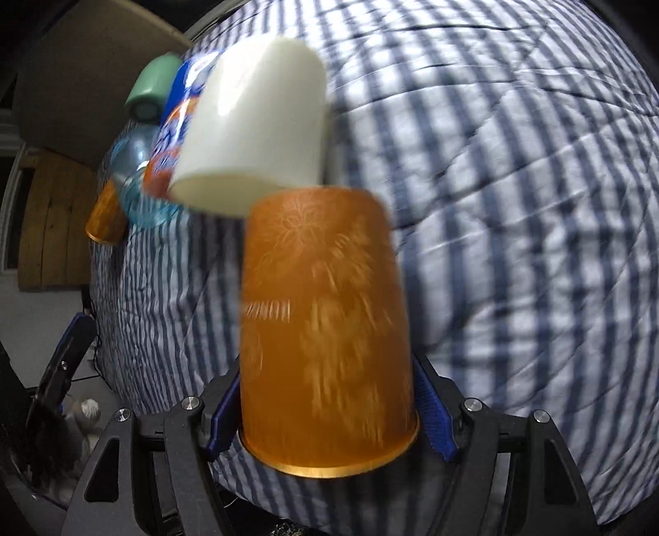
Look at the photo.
Which one is deeper in the image, pixel <508, 177> or the orange cup at pixel <325, 330>? -> That's pixel <508, 177>.
please estimate depth for pixel <193, 335>
No need to be exact. -> It's roughly 8in from the lens.
Has pixel <518, 295> got more than 2.5in of space between it and the camera? Answer yes or no. -> Yes.
Tell me which of pixel <152, 230> and the striped bedding at pixel <515, 206> is more distant from the lens. -> The more distant is pixel <152, 230>.
How much further away from here is pixel <247, 457> than pixel <232, 109>? No need to be exact. -> 4in more distance.
Camera-to-pixel <294, 254> range? No need to be exact. -> It's 3in away.
